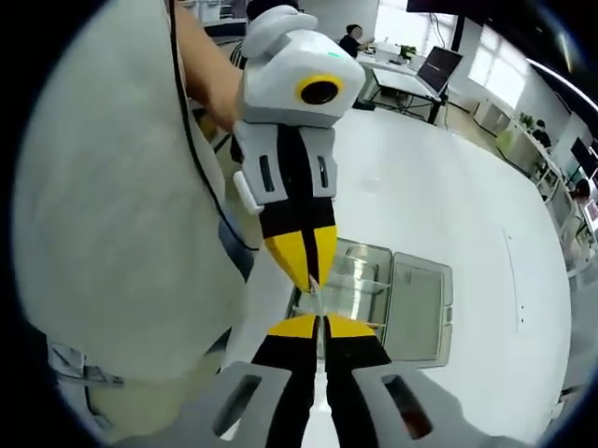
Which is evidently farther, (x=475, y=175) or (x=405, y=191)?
(x=475, y=175)

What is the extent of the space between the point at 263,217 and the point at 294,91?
8.1 centimetres

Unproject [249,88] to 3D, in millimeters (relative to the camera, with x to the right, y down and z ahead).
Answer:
(-36, -80, 89)

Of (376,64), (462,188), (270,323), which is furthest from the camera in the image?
(376,64)

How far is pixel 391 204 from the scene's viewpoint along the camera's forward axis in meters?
0.368

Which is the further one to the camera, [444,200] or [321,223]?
[444,200]

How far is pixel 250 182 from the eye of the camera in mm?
119

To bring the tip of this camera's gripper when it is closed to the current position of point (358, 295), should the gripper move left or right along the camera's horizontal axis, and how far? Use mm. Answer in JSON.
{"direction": "right", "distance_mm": 55}

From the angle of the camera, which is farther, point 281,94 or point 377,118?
point 377,118

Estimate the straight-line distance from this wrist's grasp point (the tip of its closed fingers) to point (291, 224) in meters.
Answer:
0.062

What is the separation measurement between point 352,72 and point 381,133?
0.512 metres

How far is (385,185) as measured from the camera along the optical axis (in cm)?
39.7

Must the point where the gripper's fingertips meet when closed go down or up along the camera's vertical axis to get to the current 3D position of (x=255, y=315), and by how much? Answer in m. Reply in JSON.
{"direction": "down", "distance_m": 0.070}

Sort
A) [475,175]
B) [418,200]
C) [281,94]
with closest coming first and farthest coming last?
[281,94] < [418,200] < [475,175]

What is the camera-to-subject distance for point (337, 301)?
26.7 centimetres

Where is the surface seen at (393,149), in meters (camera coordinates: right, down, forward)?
(0.220, -0.209, 0.477)

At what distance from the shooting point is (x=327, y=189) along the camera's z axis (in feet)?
0.483

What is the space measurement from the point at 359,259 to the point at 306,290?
182mm

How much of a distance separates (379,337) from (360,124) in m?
0.567

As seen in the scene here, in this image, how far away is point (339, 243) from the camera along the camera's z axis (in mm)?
275

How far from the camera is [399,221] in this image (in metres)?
0.347

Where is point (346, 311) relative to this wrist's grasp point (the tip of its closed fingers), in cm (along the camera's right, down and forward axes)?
(3.6, 6.6, 13.2)

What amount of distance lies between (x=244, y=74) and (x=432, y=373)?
414mm

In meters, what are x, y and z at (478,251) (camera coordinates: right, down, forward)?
(0.361, 0.055, 0.314)

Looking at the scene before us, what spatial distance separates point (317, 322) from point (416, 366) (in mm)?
220

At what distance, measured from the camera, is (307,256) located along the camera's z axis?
145mm

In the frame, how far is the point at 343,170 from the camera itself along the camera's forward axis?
41.5 centimetres
